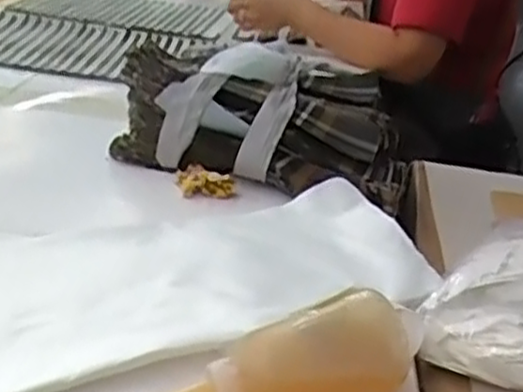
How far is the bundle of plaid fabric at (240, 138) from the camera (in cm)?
76.1
